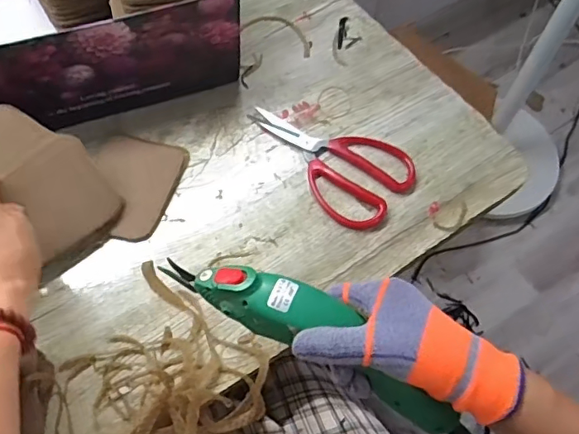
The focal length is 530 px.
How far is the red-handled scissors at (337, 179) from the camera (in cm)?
57.6
